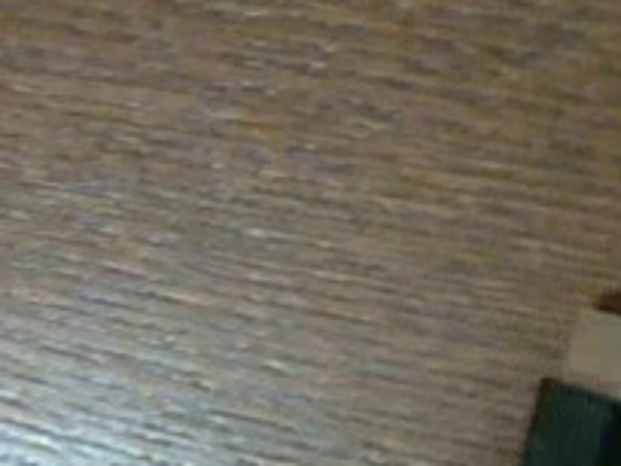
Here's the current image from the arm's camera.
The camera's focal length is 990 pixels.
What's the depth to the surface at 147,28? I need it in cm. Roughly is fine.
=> approx. 11cm
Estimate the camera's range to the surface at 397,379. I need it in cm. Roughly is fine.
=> approx. 10cm
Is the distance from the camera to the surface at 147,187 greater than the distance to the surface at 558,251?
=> yes
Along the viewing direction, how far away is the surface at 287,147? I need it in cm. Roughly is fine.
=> approx. 11cm
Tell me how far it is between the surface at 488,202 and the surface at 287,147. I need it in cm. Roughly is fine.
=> approx. 2cm
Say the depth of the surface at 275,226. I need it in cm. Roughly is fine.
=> approx. 11cm
